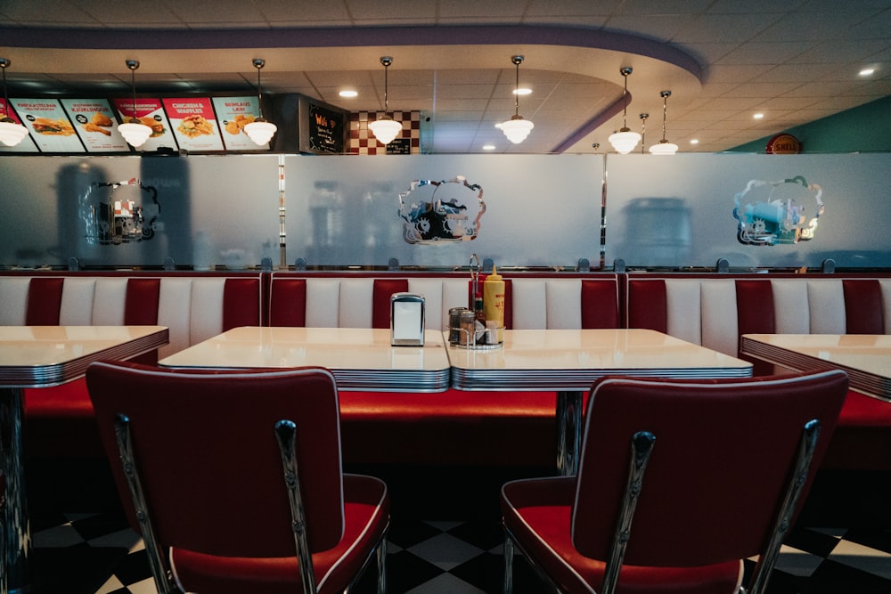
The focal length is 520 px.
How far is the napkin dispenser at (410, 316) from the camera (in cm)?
175.1
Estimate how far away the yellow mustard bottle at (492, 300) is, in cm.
174.2
